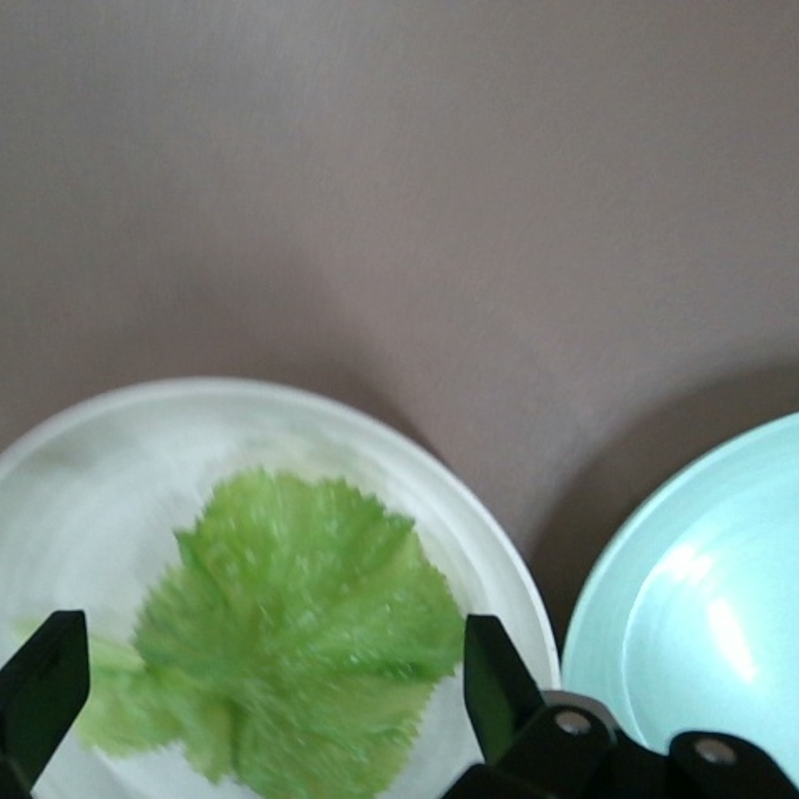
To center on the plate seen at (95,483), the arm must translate left.
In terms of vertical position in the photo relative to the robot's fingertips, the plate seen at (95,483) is further up.
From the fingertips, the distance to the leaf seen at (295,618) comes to 5 cm.
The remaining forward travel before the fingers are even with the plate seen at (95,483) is 6 cm.
